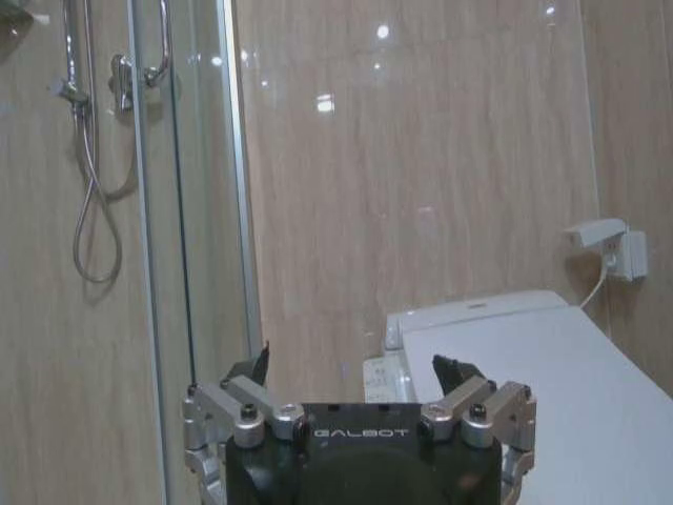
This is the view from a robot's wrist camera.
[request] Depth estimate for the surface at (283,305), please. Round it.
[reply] The surface at (283,305) sits about 40 inches away.
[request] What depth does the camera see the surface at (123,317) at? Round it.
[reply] It's roughly 41 inches from the lens.
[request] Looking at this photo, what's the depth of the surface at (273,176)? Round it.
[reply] Depth: 42 inches.
